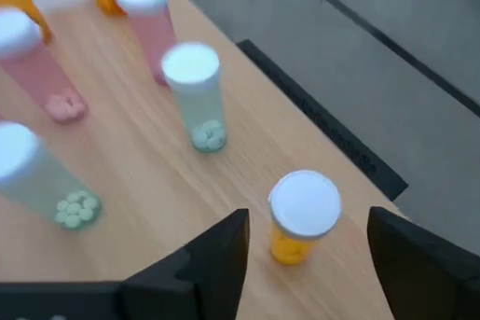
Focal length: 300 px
### Between the white-capped pink bottle seen at (x=152, y=24) and the white cap seen at (x=306, y=203), which sits closer to the tool tip?
The white cap

